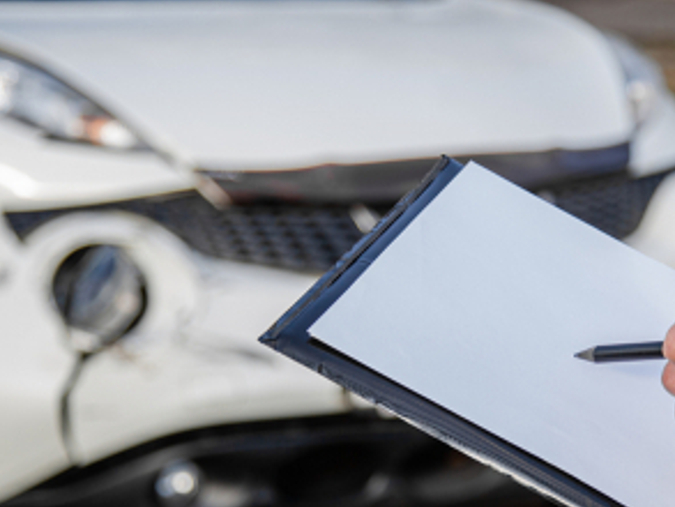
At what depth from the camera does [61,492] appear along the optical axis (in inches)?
111

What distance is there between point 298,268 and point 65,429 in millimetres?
502

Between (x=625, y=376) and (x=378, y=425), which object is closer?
(x=625, y=376)

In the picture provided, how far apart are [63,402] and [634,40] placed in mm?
9451

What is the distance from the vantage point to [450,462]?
119 inches

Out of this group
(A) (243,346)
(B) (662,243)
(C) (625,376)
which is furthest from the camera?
(B) (662,243)

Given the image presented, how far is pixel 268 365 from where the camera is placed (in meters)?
2.80

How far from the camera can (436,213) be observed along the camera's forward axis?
1.39 metres

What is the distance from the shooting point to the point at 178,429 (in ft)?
9.11

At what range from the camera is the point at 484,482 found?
3083 millimetres

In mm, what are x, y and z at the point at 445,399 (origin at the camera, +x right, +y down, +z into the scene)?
(86, 116, 1274)

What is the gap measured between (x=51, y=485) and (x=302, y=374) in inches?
18.9

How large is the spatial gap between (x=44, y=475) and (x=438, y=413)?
167 cm

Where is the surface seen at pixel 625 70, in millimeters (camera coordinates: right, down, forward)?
(651, -413, 3674)

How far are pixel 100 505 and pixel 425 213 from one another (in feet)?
5.21

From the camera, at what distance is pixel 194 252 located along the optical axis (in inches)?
112

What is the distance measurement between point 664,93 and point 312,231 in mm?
1178

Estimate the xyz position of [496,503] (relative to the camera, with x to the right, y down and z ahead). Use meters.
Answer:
(0.31, 0.49, 3.18)

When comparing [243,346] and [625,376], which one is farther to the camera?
[243,346]

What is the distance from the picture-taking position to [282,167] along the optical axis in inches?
117

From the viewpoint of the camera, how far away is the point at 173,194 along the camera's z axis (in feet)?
9.50

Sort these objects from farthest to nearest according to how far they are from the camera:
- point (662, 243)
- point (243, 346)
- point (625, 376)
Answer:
point (662, 243) > point (243, 346) > point (625, 376)
